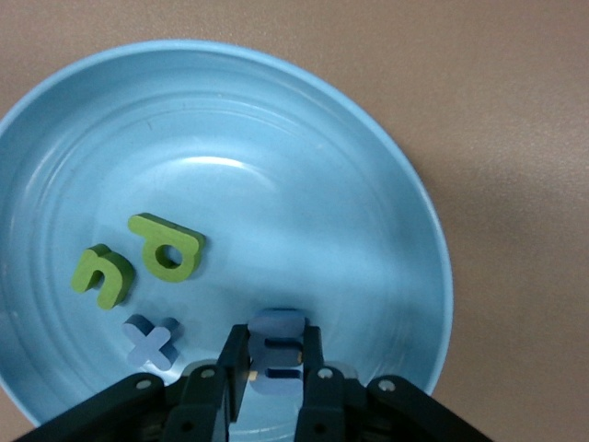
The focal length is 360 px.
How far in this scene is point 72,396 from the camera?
17.2 centimetres

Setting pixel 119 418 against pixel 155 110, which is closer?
pixel 119 418

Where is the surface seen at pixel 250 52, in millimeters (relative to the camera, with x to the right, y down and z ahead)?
(-15, -56, 115)

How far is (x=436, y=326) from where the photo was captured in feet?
0.447

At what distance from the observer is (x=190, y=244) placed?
0.489 feet

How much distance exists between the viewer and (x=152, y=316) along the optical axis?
169 millimetres

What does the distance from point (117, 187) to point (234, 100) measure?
2.56 inches

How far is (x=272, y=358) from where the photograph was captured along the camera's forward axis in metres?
0.154

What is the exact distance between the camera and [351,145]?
0.131 metres

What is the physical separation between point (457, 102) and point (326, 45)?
57mm

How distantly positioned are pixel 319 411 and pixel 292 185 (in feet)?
0.282

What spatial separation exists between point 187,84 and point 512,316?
0.554ft

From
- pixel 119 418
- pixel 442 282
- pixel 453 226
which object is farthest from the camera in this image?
pixel 453 226

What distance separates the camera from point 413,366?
0.145 m

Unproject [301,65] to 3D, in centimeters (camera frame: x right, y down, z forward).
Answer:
(0.2, -6.3, 14.2)

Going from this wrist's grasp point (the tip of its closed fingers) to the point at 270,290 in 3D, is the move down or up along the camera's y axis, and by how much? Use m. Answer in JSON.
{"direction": "up", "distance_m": 0.033}

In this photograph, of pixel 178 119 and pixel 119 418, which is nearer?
pixel 119 418

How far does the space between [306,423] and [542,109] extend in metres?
0.142

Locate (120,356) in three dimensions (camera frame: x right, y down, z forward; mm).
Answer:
(-88, 65, 176)

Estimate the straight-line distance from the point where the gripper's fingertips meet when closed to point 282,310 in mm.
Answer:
25

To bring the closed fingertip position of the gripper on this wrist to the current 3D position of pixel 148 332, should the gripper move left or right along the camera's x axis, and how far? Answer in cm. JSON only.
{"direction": "left", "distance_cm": 5.9}

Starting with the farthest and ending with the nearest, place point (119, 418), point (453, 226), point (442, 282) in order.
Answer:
1. point (453, 226)
2. point (442, 282)
3. point (119, 418)

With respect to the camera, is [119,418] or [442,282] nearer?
[119,418]

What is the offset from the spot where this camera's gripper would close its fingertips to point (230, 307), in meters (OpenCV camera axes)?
(-0.021, -0.024, 0.000)

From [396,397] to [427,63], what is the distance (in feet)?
0.393

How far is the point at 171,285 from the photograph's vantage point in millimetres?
164

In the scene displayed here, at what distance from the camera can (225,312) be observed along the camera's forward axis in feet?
0.542
